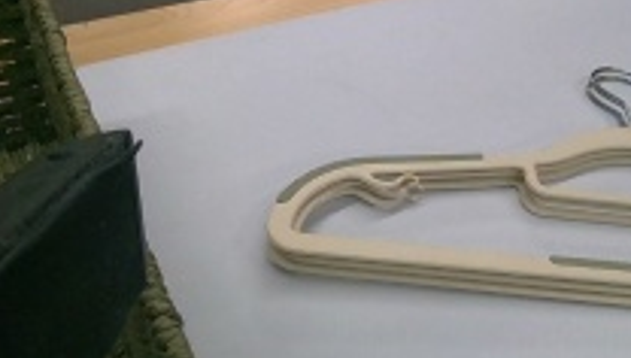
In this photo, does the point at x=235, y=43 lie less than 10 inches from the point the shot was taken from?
no

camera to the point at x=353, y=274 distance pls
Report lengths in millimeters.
318 millimeters

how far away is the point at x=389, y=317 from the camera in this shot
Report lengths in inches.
12 inches

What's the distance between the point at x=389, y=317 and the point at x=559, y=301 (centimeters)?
8 centimeters

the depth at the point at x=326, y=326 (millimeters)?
301 millimeters

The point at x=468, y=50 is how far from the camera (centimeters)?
48 centimeters

